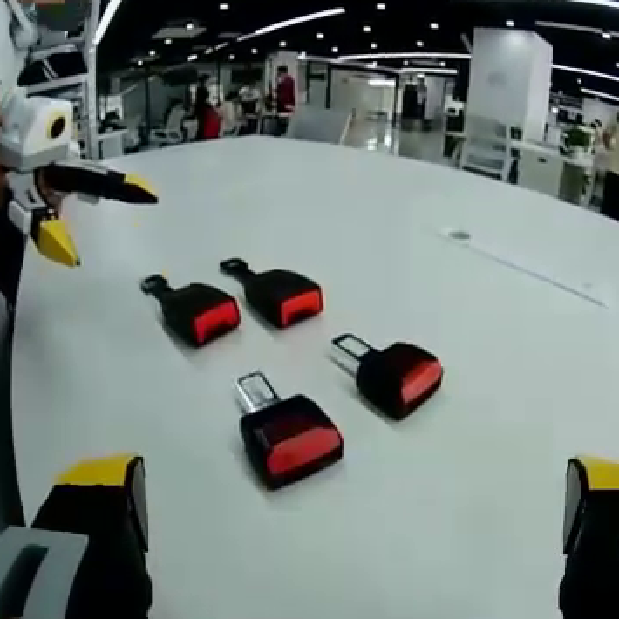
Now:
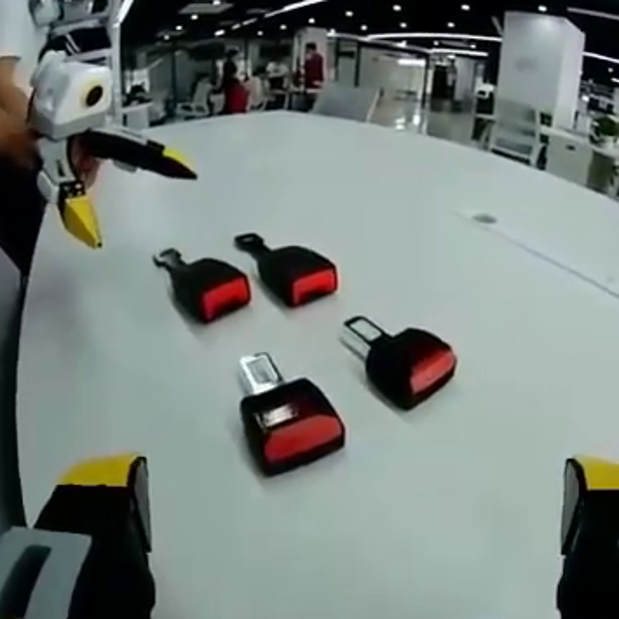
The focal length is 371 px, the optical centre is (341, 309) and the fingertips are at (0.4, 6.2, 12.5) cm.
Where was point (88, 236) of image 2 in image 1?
[65, 256]
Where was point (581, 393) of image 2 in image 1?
[564, 398]
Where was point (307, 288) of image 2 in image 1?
[294, 309]
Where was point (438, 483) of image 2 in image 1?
[434, 488]
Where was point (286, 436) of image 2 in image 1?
[287, 450]
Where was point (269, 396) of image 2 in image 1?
[267, 413]
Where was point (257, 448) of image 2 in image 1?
[259, 463]
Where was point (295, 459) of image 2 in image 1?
[295, 472]
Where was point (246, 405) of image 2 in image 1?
[246, 423]
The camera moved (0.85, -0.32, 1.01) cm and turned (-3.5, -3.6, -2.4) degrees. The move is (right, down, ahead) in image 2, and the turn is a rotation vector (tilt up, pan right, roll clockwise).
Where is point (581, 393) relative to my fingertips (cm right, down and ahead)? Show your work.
Same point in image 1: (564, 398)
Lens distortion: too large to triangulate
Estimated depth ~ 25.0 cm
Right of the camera ~ 19.5 cm
Down from the camera ~ 6.8 cm
Offset = (right, down, depth) - fingertips = (19.5, 6.8, 25.0) - (0.4, 6.2, 12.5) = (19.1, 0.6, 12.5) cm
Would the fingertips close on that exact spot? no
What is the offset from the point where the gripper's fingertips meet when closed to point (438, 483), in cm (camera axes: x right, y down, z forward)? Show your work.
Same point in image 1: (434, 488)
Lens distortion: too large to triangulate
Estimated depth ~ 19.1 cm
Right of the camera ~ 5.6 cm
Down from the camera ~ 10.0 cm
Offset = (right, down, depth) - fingertips = (5.6, 10.0, 19.1) - (0.4, 6.2, 12.5) = (5.2, 3.8, 6.6) cm
Would the fingertips close on that exact spot? no
